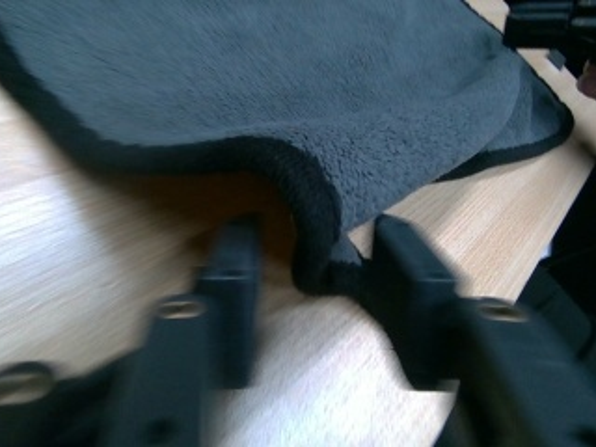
In this image, which is closer: the point at column 339, row 423 or the point at column 433, row 205?
1. the point at column 433, row 205
2. the point at column 339, row 423
=> 2. the point at column 339, row 423
What's the camera-distance offset of the point at column 410, row 202 beyond the point at column 243, row 203?
1. 14.8 centimetres
2. 8.6 centimetres
3. 5.0 centimetres
=> 3. 5.0 centimetres
Estimate the depth separation of the point at column 17, row 298 relative to the point at column 75, row 403.
1. 3.5 centimetres
2. 5.5 centimetres
=> 1. 3.5 centimetres
